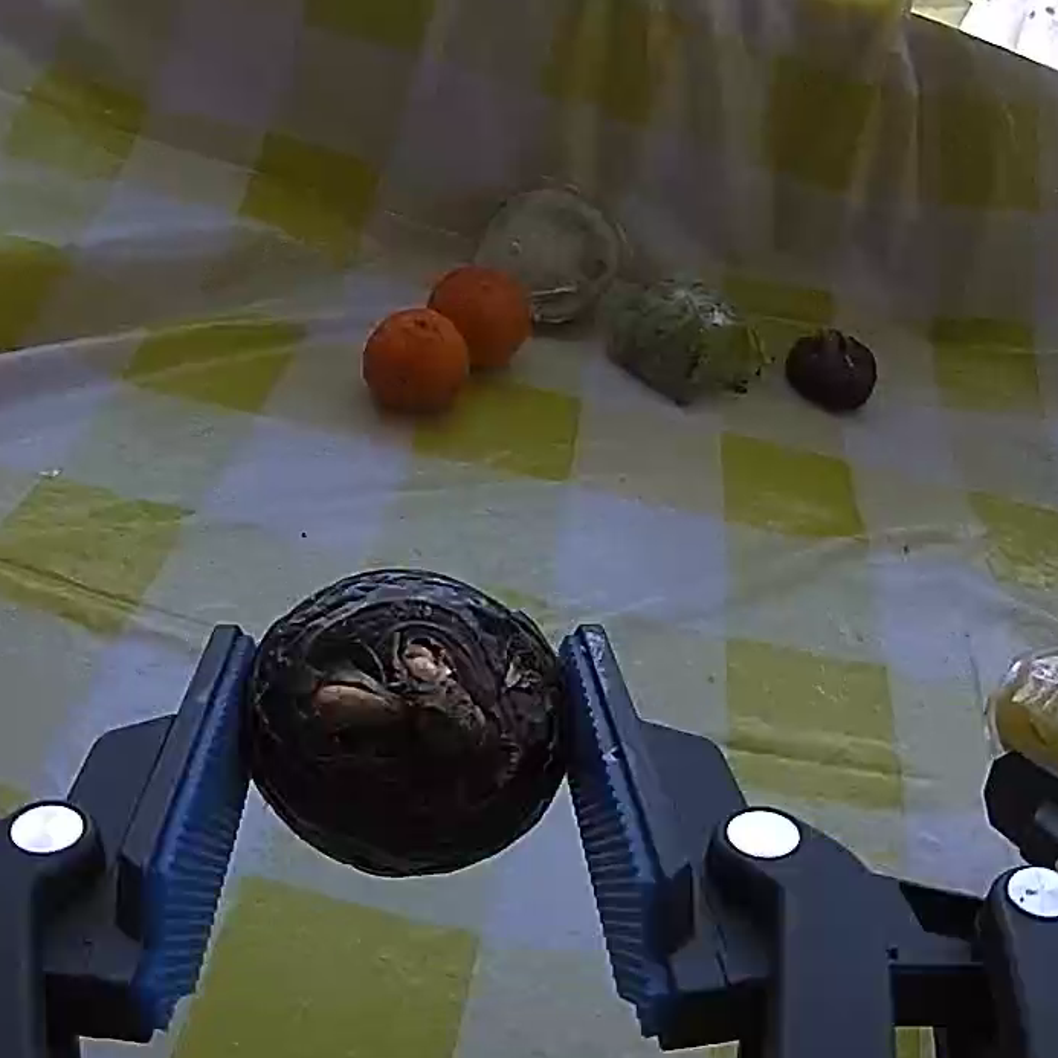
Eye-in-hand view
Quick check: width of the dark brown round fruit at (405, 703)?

A gripper closing on the dark brown round fruit at (405, 703) needs an opening of about 3.6 cm.

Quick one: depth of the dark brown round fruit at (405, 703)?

Along the camera's viewing axis, the dark brown round fruit at (405, 703) is 10.0 cm out.

